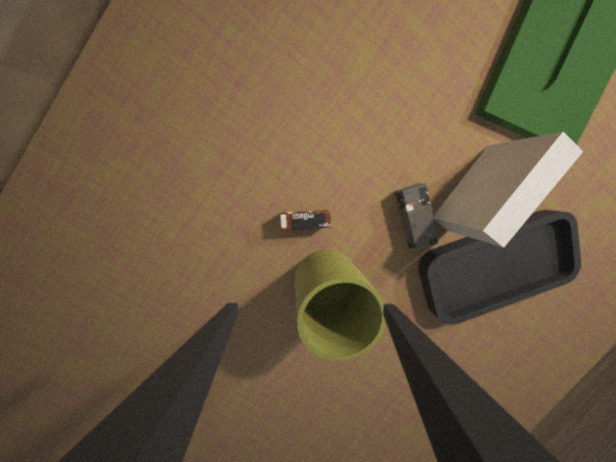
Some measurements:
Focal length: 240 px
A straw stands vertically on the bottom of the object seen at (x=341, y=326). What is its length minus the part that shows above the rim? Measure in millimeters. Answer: approximately 88mm
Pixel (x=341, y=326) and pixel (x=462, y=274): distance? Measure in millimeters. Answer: approximately 168mm
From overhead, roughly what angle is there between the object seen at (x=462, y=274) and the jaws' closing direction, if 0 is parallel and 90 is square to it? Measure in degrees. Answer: approximately 19°
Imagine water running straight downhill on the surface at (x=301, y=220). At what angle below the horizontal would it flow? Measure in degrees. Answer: approximately 0°
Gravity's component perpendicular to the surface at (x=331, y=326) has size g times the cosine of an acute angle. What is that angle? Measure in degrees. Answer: approximately 89°
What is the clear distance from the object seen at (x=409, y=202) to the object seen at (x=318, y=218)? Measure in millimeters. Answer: approximately 79mm
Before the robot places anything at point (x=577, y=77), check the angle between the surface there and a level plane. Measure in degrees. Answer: approximately 0°
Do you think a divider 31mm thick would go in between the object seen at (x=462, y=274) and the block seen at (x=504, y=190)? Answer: no
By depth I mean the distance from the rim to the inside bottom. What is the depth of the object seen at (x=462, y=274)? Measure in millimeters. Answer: approximately 13mm
